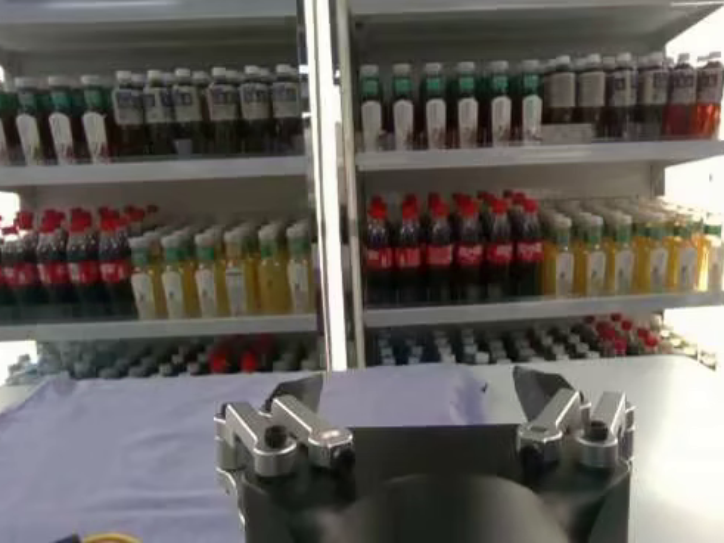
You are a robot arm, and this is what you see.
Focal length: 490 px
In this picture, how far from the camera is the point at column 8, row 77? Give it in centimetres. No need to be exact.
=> 150cm, roughly.
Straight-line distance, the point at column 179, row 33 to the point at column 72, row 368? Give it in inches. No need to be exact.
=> I get 34in.
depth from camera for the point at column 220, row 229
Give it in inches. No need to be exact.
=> Approximately 52in.
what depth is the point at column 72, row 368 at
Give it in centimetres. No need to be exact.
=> I'd estimate 129cm.
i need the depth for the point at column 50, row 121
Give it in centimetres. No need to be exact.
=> 115cm or so.
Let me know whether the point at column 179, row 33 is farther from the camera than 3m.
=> No
